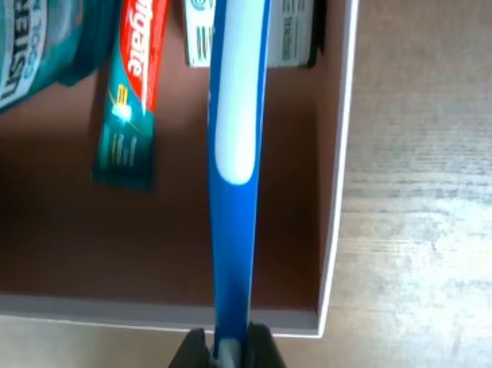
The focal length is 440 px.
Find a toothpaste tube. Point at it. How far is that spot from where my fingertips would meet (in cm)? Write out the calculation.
Where the fingertips would meet: pixel (214, 351), depth ~ 9.5 cm
Toothpaste tube: pixel (126, 154), depth ~ 23.0 cm
Forward = object depth - fingertip depth = 23.0 - 9.5 = 13.5 cm
Right of the fingertips ~ -4.7 cm
Down from the fingertips ~ -5.4 cm
Distance = sqrt(forward**2 + right**2 + down**2) = sqrt(13.5**2 + (-4.7)**2 + (-5.4)**2) = 15.3 cm
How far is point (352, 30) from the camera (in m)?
0.117
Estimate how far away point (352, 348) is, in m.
0.299
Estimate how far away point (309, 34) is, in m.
0.180
